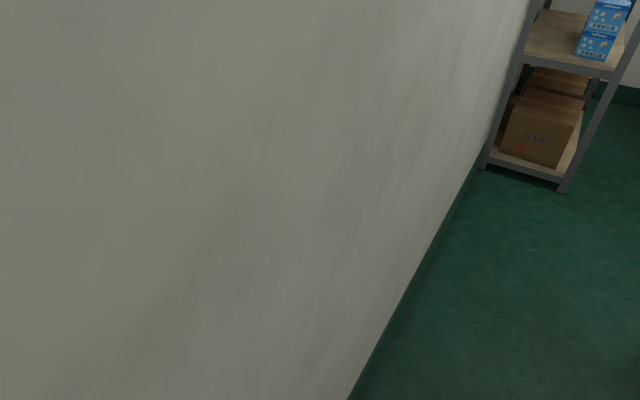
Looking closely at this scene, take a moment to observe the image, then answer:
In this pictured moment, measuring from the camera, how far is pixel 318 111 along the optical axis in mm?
441

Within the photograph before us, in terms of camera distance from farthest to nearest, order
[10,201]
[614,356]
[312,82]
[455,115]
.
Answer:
[614,356] > [455,115] > [312,82] > [10,201]

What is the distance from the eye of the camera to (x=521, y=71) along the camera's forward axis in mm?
2807

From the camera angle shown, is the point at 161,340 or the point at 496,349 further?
the point at 496,349

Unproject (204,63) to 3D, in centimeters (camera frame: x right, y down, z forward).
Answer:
(-7.6, -8.9, 27.5)

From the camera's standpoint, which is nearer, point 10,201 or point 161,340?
point 10,201

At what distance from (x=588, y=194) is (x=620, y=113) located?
1.16 meters

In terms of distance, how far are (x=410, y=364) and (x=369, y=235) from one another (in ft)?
2.78

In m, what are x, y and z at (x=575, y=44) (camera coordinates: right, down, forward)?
(1.254, -0.763, 2.064)

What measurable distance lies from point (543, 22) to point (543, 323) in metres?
1.68

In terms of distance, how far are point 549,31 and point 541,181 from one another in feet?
2.60

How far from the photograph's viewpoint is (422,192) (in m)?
1.15

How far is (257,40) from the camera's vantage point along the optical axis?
0.31m

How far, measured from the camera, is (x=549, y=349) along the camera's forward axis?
1510 mm

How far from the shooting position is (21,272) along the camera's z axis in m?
0.21

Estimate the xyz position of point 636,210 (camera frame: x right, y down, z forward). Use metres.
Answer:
(1.603, 0.053, 2.130)

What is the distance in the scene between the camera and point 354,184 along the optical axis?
62.3 centimetres

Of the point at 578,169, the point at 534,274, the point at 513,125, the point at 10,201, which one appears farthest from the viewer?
the point at 578,169

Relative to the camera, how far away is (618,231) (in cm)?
200.4

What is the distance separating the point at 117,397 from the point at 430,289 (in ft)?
5.03

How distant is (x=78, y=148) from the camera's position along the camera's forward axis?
21.8 centimetres

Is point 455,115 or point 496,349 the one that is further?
point 496,349

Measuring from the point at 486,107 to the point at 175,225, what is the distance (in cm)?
177.0
